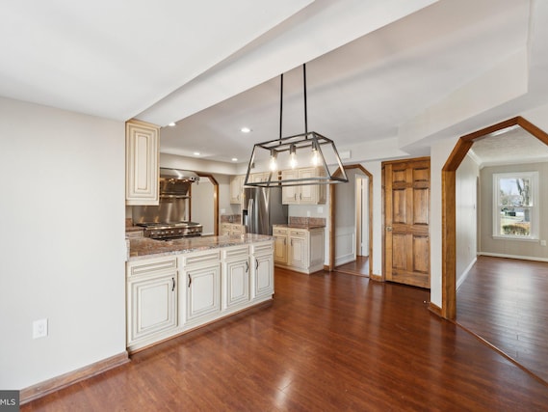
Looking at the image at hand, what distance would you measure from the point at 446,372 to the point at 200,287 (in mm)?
2348

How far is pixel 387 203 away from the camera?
4.91 metres

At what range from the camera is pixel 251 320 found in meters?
3.19

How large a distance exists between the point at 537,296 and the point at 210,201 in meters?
6.53

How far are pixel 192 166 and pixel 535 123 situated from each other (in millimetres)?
5411

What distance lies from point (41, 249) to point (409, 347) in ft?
10.7

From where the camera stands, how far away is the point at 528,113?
2226 millimetres

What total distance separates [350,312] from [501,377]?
1515 mm

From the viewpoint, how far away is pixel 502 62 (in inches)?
82.3

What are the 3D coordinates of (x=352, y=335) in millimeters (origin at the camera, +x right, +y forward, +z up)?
(818, 2884, -1351)

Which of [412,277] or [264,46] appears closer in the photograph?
[264,46]

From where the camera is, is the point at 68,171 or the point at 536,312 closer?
the point at 68,171

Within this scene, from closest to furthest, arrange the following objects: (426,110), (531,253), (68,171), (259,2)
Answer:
(259,2)
(68,171)
(426,110)
(531,253)

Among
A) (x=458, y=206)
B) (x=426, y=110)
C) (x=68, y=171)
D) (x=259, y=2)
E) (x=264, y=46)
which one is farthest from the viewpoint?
(x=458, y=206)

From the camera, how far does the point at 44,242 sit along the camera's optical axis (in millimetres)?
1960

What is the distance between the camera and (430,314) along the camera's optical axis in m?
3.49

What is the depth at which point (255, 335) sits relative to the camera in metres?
2.84

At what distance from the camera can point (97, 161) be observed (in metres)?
2.21

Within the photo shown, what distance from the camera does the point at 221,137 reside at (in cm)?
437

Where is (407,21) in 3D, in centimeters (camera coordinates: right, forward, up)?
(82, 171, 113)

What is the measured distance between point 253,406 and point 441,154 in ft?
10.9

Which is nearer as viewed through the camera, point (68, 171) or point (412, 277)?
point (68, 171)

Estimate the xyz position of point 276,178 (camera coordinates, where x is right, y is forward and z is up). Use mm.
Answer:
(49, 5975, 612)
